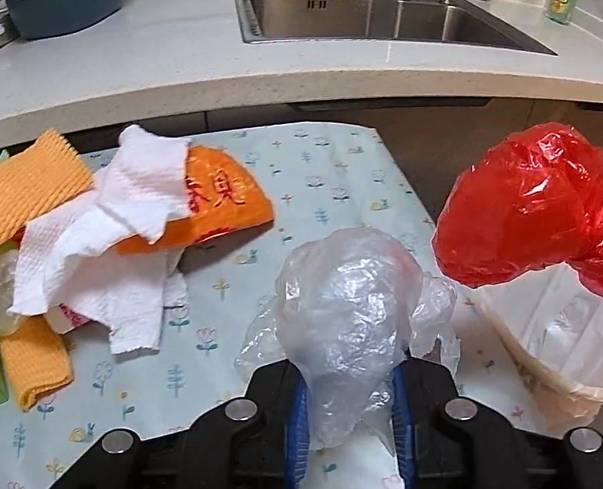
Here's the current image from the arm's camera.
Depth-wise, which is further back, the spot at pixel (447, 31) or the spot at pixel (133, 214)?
The spot at pixel (447, 31)
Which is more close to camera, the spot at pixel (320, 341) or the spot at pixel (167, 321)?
The spot at pixel (320, 341)
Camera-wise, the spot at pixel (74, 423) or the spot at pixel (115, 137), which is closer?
The spot at pixel (74, 423)
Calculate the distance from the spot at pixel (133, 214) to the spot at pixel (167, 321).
0.092 metres
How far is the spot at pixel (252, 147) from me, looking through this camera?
0.458 metres
